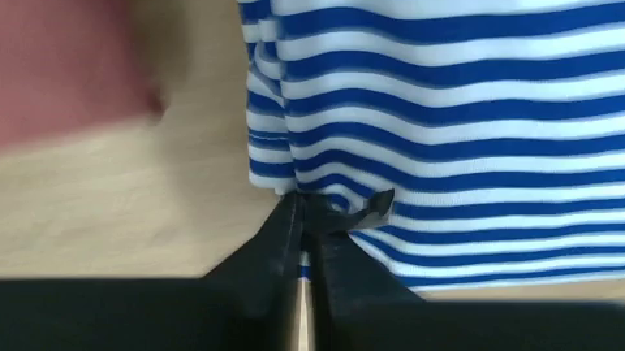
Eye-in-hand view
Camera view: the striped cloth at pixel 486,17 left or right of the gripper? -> right
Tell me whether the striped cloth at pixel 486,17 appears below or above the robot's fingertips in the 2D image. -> above
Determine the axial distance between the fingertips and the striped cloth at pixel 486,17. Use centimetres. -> 0.8
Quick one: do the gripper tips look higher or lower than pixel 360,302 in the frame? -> higher
